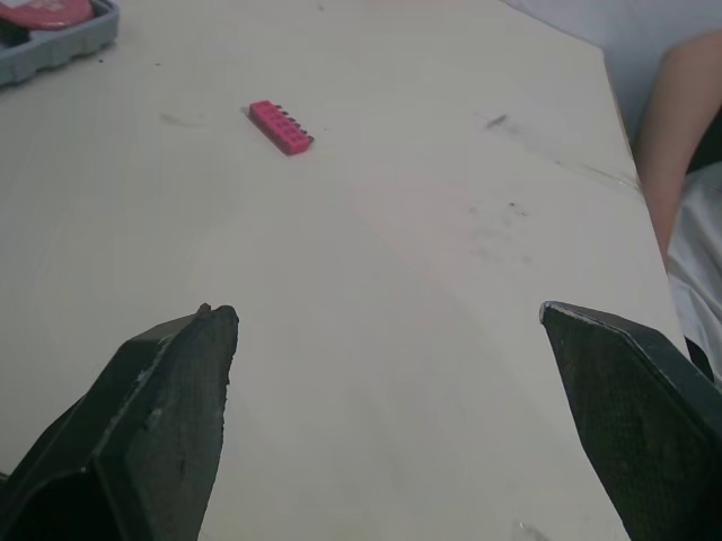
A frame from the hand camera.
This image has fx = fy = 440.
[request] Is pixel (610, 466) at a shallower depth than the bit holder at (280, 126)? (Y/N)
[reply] Y
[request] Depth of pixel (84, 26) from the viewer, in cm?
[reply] 27.9 cm, roughly.
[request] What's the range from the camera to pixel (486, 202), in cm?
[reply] Looks like 32.9 cm.
